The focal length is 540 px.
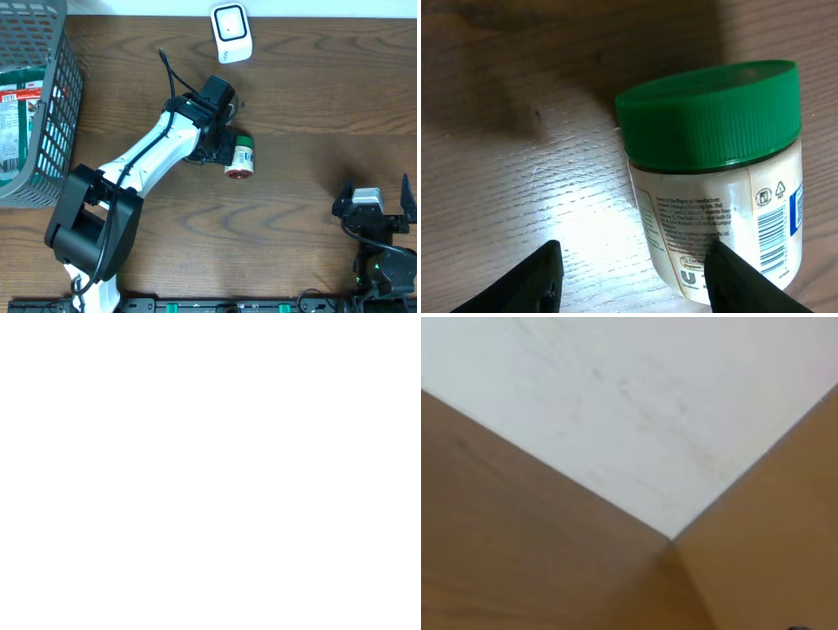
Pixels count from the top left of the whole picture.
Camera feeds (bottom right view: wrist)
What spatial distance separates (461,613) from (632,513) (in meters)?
0.430

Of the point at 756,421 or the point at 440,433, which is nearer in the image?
the point at 440,433

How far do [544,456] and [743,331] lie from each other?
268 mm

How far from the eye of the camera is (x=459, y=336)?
0.541 meters

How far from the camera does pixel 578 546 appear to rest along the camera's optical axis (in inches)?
21.93

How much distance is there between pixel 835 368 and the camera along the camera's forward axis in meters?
0.725

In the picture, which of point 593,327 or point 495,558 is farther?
point 593,327

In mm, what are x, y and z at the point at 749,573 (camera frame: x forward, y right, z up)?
(692, 139, -120)

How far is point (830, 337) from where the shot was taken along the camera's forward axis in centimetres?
69.6

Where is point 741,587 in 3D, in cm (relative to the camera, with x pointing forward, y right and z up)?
(68.8, 12.9, -13.8)

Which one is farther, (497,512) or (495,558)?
(497,512)

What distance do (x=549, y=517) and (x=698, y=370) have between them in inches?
9.98

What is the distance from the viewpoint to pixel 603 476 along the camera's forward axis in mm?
707

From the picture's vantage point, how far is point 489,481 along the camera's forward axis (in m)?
0.519

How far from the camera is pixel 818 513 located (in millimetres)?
670

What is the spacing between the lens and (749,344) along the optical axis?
0.665 m

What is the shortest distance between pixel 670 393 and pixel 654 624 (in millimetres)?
272
